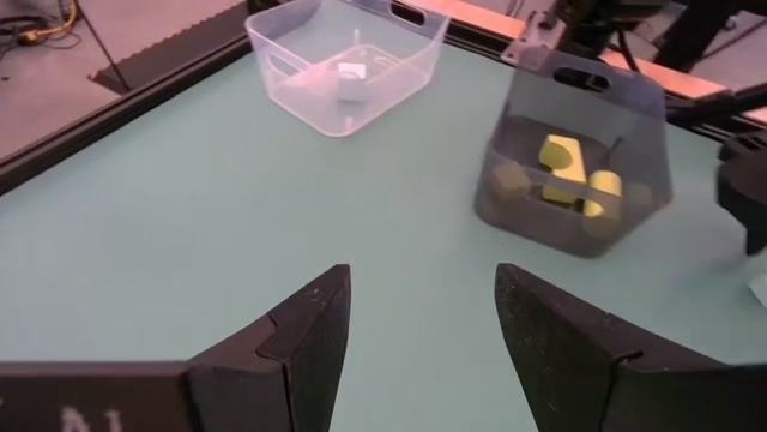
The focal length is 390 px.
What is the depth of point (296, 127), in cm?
40.8
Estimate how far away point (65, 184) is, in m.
0.338
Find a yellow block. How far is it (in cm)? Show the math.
Location: (603, 215)
Endpoints: (585, 202), (620, 205)
Span in pixels = sqrt((620 - 585)**2 + (205 - 202)**2) = 35 px
Real span ~ 2.5 cm
Depth = focal length * real span / span in pixels = 390 * 2.5 / 35 = 27.9 cm
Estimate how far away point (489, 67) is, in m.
0.501
